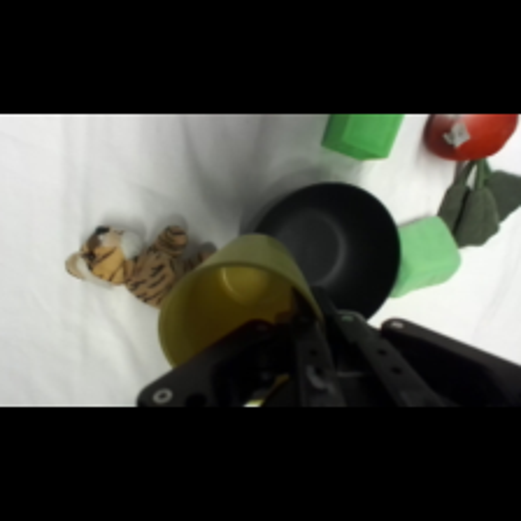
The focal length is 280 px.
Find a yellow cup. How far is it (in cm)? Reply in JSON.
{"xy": [226, 305], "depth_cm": 19.0}
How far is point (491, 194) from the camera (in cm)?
35.9
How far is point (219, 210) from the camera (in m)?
0.33
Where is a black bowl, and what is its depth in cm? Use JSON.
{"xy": [336, 243], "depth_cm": 36.2}
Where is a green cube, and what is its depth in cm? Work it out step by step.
Pixel: (361, 131)
Endpoints: (324, 137), (396, 137)
Span in pixels = 396 - 324 = 72 px
Actual span ≈ 7.3 cm
Distance = focal length * actual span / span in pixels = 280 * 7.3 / 72 = 28.4 cm
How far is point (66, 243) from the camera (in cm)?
31.3
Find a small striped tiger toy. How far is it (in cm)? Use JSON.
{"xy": [133, 261], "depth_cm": 28.9}
